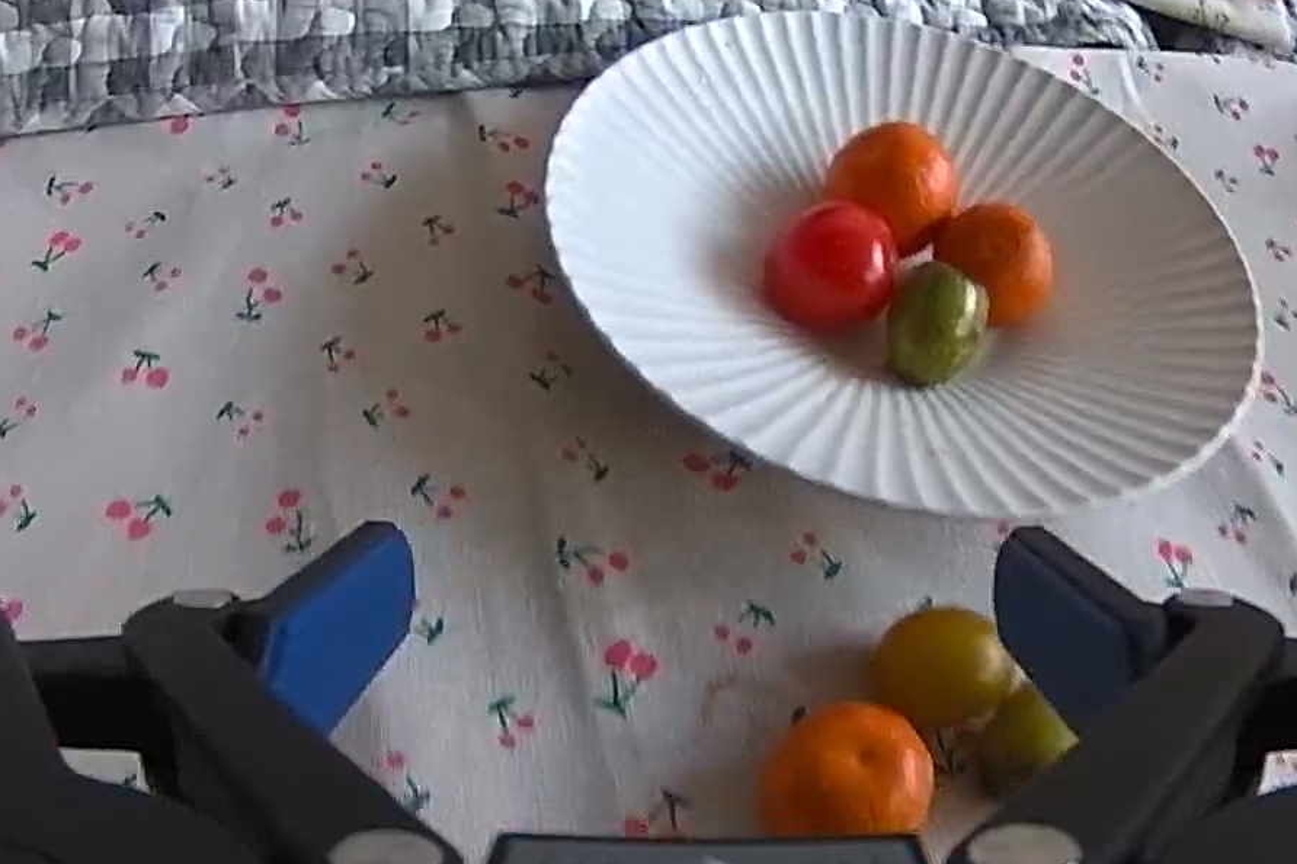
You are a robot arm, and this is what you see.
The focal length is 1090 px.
[request] A graduated filter darkens the photo progressively toward its top edge. Which of the red tomato @ <833, 259> or the small green fruit @ <1022, 736> gets darkened more?
Options: the small green fruit | the red tomato
[reply] the red tomato
[request] A graduated filter darkens the photo progressively toward its bottom edge. Which of the red tomato @ <833, 259> or the small green fruit @ <1022, 736> gets darkened more?
Options: the small green fruit | the red tomato
[reply] the small green fruit
